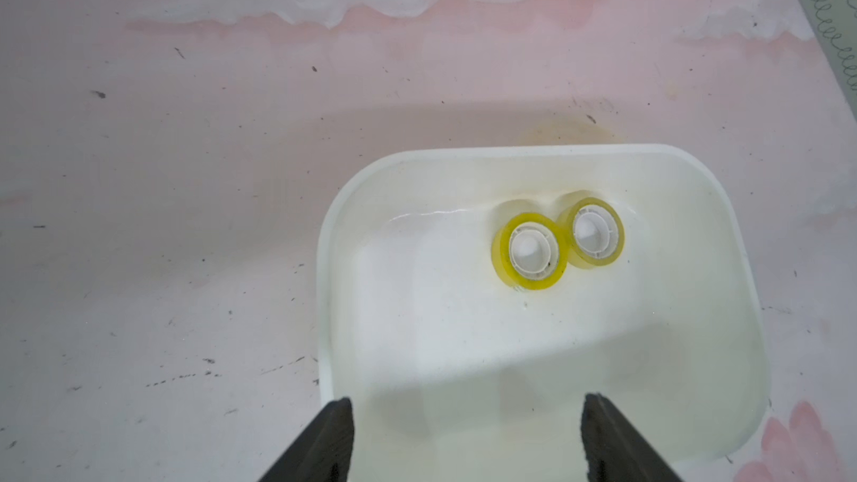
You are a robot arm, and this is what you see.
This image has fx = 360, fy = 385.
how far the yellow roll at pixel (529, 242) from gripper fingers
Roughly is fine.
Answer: Around 16 cm, I'd say.
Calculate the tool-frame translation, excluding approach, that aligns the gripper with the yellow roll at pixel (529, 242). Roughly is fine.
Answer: It's 4 cm to the right and 4 cm down in the gripper's frame.
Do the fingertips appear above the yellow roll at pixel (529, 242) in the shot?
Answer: No.
